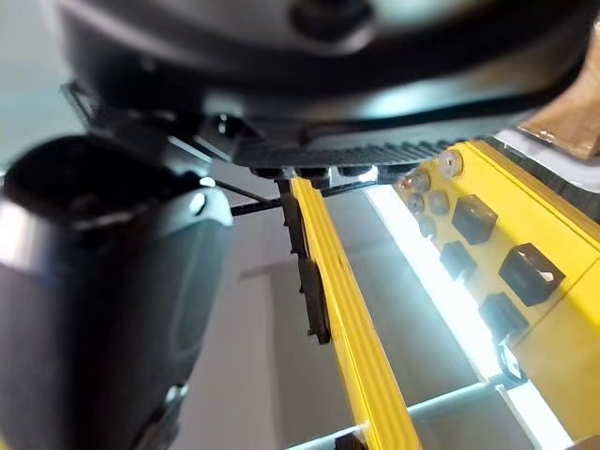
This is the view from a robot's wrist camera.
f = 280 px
<question>Between the spot at column 443, row 54 and the spot at column 582, row 125, which is further from where the shot was taken?</question>
<answer>the spot at column 582, row 125</answer>
<question>How far do you reckon the spot at column 323, row 230 is from the spot at column 268, row 156? (in inches) A rough figure will do.</question>
<answer>20 inches</answer>
<question>does the spot at column 127, row 359 sit further than 3.3 inches away from the lens
Write 1 for yes and 0 for no.</question>
<answer>0</answer>
<question>Of the spot at column 323, row 230 and the spot at column 212, row 210, which sits deeper in the scene?</question>
<answer>the spot at column 323, row 230</answer>
<question>Work out how far the spot at column 127, row 359 is from the spot at column 443, row 54. (in inches) A rough figure will do.</question>
<answer>3 inches</answer>
